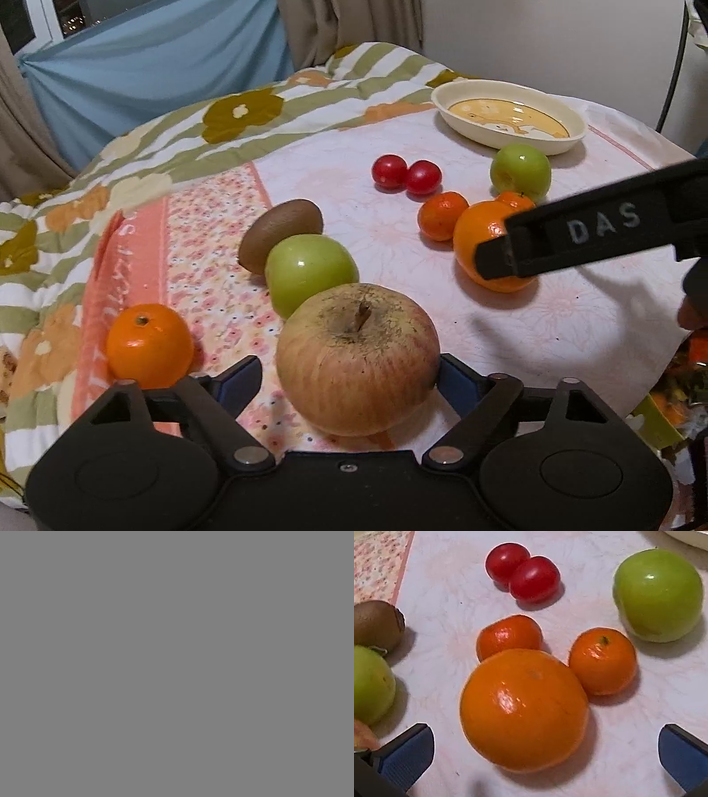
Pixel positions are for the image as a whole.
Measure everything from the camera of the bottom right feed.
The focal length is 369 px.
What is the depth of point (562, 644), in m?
0.226
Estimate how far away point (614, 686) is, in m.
0.185
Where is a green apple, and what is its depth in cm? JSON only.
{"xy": [658, 594], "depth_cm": 18.1}
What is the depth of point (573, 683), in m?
0.170
